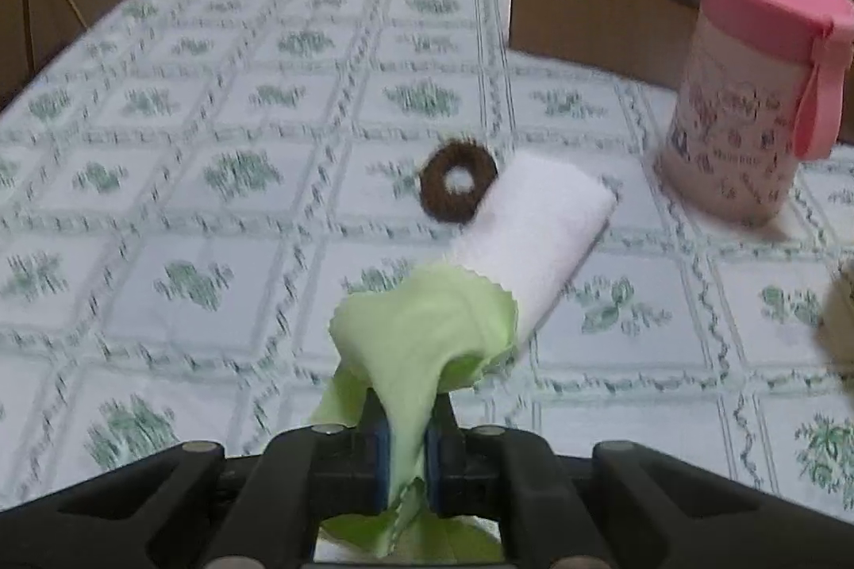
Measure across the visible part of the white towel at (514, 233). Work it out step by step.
Physical size ≈ 5.4 cm
Endpoints: (478, 210), (573, 272)
Apparent size = √((573 - 478)² + (272 - 210)²) = 113 px
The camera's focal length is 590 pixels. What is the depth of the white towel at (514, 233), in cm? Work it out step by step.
Distance = focal length · physical size / apparent size = 590 · 5.4 / 113 = 28.2 cm
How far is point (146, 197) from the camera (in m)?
0.327
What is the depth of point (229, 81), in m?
0.416
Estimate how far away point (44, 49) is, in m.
1.437
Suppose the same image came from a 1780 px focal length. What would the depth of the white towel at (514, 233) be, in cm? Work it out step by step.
Distance = focal length · physical size / apparent size = 1780 · 5.4 / 113 = 85.1 cm
